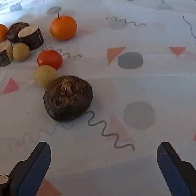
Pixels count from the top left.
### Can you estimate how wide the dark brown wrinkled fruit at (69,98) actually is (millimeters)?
48 millimeters

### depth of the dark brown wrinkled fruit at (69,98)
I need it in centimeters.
15.5 centimeters

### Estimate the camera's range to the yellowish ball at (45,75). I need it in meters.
0.181 meters

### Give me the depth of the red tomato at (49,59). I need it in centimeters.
19.7 centimeters

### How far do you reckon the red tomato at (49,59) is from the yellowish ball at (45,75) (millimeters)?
27 millimeters

